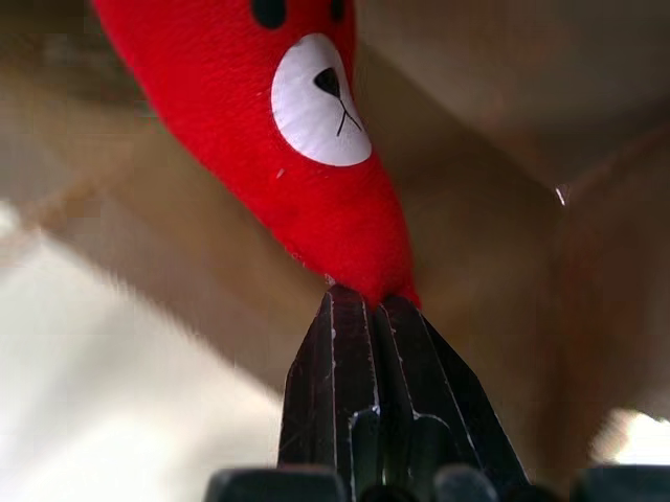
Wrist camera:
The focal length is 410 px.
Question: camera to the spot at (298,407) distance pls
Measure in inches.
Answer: 2.4 inches

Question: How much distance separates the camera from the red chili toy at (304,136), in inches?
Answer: 3.1 inches

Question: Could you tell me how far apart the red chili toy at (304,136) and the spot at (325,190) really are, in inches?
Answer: 0.5 inches

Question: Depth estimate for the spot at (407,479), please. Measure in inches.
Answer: 2.4 inches

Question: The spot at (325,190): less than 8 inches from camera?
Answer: yes

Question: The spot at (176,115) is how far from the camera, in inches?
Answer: 3.1 inches

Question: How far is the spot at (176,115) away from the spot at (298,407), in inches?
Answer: 2.3 inches

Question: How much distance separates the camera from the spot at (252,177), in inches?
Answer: 3.3 inches

